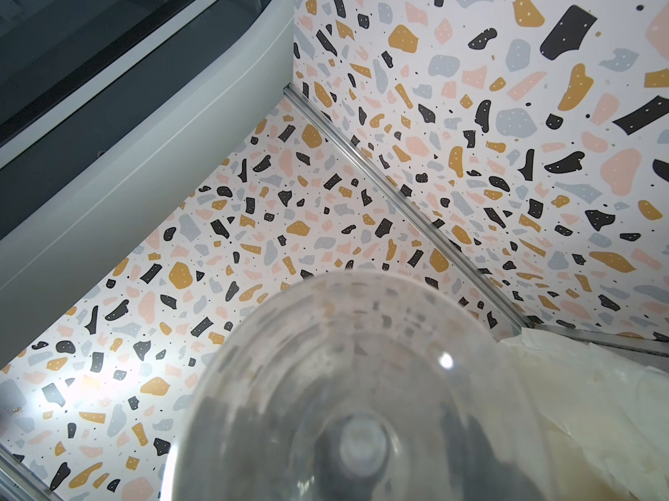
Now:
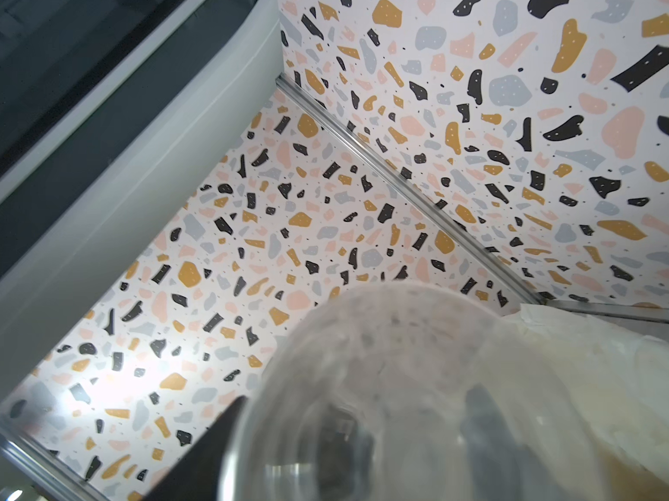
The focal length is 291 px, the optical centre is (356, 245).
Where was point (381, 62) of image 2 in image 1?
[392, 83]
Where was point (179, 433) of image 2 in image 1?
[157, 442]
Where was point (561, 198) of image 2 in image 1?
[557, 227]
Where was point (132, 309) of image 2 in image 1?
[117, 308]
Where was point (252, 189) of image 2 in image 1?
[252, 194]
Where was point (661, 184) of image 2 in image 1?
[652, 222]
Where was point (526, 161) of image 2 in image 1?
[526, 190]
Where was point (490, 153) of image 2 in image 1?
[492, 179]
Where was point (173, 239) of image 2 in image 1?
[166, 239]
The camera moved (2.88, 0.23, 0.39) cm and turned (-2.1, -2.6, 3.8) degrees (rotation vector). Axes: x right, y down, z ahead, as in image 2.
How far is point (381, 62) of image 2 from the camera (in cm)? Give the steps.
Match in image 1: (392, 83)
Lens distortion: small, but non-square pixels can throw off triangulation
Depth by eye ≈ 54.8 cm
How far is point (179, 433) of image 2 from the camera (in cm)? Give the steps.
Match in image 1: (157, 442)
Lens distortion: small, but non-square pixels can throw off triangulation
Depth by eye ≈ 71.8 cm
